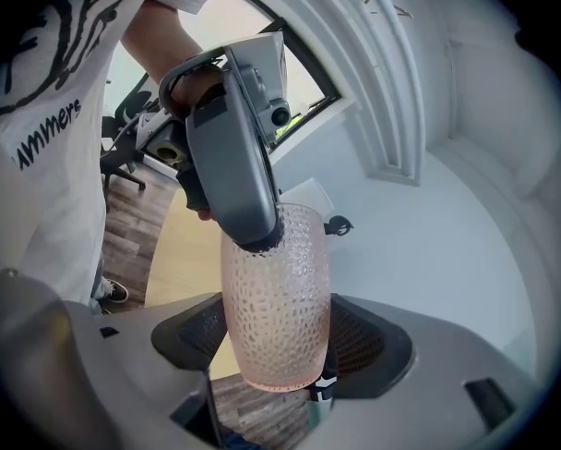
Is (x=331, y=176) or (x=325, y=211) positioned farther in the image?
(x=331, y=176)

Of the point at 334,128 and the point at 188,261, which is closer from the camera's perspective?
the point at 188,261

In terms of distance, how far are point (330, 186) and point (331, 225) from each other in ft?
2.61

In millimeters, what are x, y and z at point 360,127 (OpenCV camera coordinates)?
(838, -1019, 1183)

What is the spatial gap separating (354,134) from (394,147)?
1.765 ft

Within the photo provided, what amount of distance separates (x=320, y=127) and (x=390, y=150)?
39.54 inches

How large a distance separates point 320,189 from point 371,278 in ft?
4.43

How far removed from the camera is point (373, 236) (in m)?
1.38

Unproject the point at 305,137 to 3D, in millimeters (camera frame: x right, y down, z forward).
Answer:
(244, -829, 1194)

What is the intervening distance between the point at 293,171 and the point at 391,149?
1.26 m

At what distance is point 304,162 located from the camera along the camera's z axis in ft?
4.75

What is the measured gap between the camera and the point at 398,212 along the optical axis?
1280mm

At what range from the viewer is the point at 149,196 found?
99.8cm

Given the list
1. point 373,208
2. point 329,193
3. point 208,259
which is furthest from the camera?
point 329,193

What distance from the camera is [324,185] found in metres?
1.73

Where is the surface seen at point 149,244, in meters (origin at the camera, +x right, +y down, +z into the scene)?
(-1.065, 0.155, 0.870)

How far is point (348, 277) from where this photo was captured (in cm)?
139.0

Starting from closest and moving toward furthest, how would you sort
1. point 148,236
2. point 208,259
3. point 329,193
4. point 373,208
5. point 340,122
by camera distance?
point 208,259, point 148,236, point 340,122, point 373,208, point 329,193

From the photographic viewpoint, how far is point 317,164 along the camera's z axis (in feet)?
4.91

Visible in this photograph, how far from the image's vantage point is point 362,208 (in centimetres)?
158.7

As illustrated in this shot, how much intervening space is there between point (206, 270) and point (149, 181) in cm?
135.9

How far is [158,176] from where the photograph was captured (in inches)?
44.19

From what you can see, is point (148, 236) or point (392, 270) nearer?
point (148, 236)
